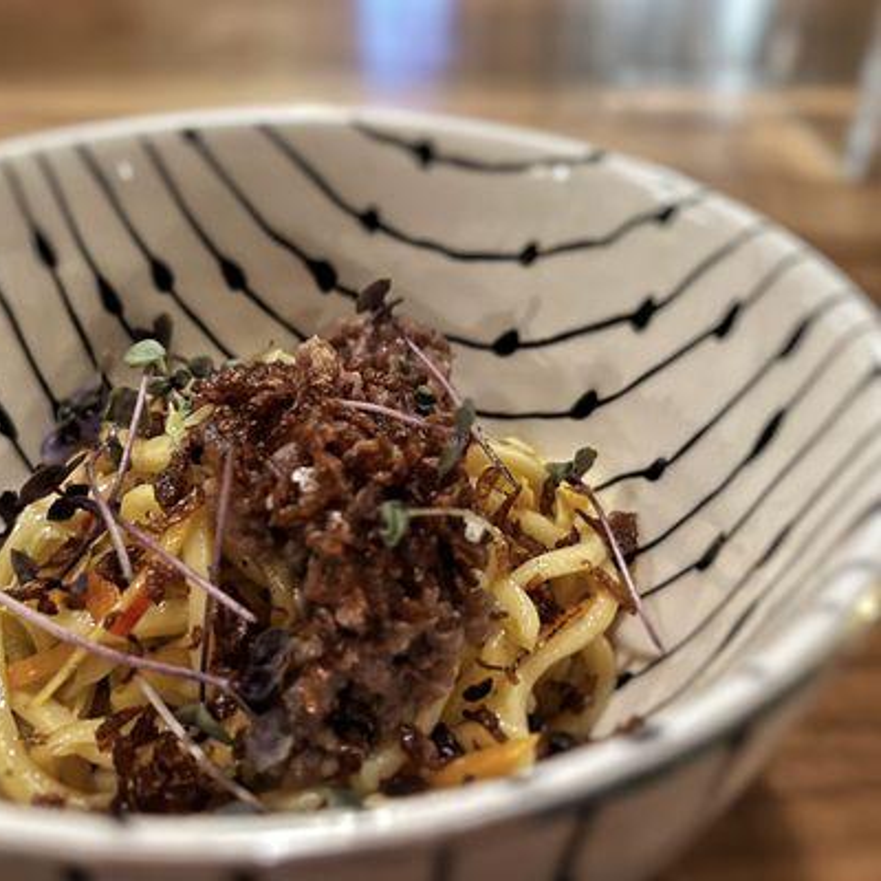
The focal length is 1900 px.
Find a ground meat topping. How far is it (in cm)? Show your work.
Pixel: (340, 547)
Endpoints: (340, 327), (344, 776)
Size in pixels = √((344 - 340)² + (776 - 327)²) = 449 px
Actual size ≈ 6.3 cm
Depth = focal length · actual size / size in pixels = 1900 · 6.3 / 449 = 26.7 cm
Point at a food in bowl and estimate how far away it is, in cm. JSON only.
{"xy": [280, 586], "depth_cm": 27.6}
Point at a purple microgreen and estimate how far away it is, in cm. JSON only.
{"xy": [75, 637], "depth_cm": 27.8}
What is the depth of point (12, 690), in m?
0.289
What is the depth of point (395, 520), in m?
0.257
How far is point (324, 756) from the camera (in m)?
0.262
